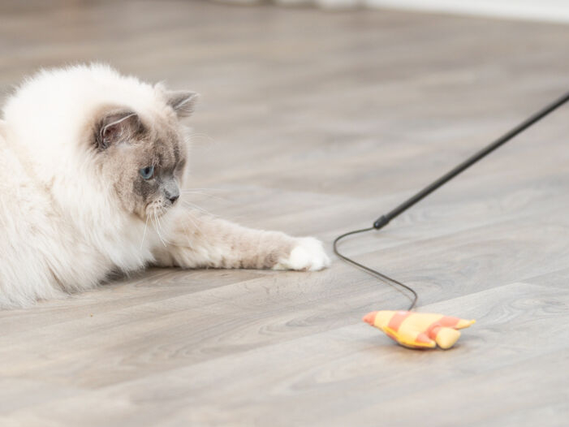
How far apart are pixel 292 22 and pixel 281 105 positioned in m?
1.31

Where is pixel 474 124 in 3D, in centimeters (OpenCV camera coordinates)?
(35, -16, 309)

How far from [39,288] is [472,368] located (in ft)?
1.69

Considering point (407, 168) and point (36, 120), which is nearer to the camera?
point (36, 120)

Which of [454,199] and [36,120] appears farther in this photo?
[454,199]

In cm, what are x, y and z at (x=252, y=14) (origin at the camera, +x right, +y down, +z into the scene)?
(-9, -56, 469)

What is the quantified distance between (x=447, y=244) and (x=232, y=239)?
0.32 m

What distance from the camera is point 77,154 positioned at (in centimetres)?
184

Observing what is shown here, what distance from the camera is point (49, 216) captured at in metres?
1.87

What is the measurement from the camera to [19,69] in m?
3.61

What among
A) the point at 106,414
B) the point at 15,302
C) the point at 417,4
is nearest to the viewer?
the point at 106,414

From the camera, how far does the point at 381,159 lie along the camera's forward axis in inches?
109

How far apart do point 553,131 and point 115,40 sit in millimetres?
1419

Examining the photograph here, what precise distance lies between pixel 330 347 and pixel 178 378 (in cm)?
19

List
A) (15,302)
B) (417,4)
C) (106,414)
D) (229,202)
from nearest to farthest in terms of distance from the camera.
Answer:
1. (106,414)
2. (15,302)
3. (229,202)
4. (417,4)

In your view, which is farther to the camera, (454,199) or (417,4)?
(417,4)

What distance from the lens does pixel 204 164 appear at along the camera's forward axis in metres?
2.66

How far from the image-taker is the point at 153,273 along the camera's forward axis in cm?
203

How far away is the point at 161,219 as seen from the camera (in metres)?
1.92

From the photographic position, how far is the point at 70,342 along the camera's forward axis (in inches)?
67.8

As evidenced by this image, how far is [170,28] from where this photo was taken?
14.2 feet

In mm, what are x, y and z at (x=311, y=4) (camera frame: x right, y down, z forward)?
(79, -612, 4888)

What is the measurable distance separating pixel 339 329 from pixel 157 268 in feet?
1.16
